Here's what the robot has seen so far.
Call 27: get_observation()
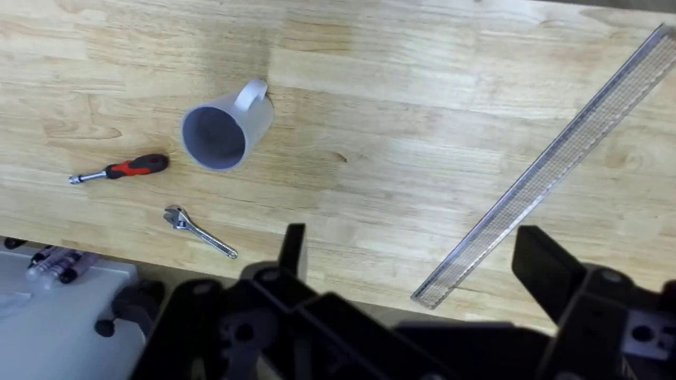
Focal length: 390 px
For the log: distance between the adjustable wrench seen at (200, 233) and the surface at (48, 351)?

117.2 cm

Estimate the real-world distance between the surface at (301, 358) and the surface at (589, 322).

6.8 cm

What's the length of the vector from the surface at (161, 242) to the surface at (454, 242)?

52.5 cm

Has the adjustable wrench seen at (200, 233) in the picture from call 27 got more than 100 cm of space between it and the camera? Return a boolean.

false

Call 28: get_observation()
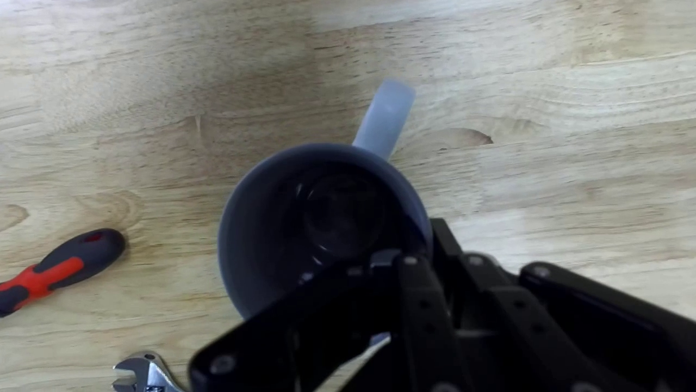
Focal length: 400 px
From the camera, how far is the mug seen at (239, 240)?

16.6 cm

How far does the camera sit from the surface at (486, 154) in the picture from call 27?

54.3 cm

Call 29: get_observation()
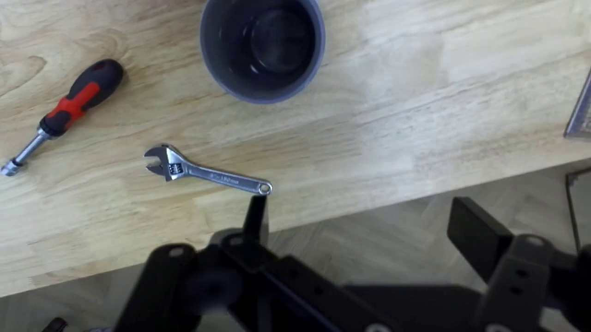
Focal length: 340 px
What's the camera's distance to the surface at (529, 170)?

37.5 cm

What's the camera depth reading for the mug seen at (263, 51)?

34.6 cm

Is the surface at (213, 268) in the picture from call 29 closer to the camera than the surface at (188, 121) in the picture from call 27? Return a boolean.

true

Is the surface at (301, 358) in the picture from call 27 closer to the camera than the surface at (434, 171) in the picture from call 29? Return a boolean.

true

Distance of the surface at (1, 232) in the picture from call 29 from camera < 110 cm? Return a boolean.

true

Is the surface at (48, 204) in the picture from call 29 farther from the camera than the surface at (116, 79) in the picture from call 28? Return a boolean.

true

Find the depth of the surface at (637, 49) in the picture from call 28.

29.5 cm

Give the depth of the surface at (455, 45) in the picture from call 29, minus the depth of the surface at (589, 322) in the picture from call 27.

24.6 cm

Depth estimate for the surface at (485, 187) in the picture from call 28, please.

30.1 cm

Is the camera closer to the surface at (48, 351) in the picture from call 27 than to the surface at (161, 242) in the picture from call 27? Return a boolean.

false

